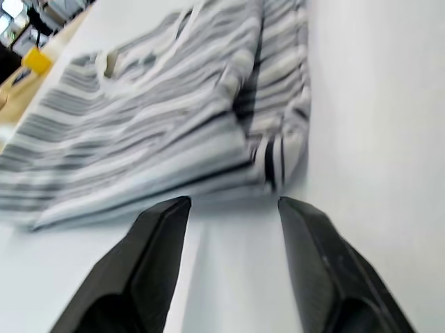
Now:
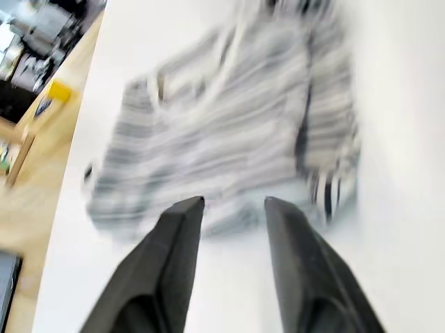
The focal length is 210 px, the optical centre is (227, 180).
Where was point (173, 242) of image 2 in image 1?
on the gripper
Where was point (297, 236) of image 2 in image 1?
on the gripper
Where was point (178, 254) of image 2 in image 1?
on the gripper
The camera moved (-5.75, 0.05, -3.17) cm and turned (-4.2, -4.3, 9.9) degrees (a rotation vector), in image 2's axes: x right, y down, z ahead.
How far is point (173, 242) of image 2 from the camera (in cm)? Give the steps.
Same point in image 1: it moves with the camera, so can't triangulate
Estimated depth ≈ 6.4 cm
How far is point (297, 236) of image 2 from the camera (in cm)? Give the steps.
Same point in image 1: it moves with the camera, so can't triangulate
Estimated depth ≈ 6.7 cm
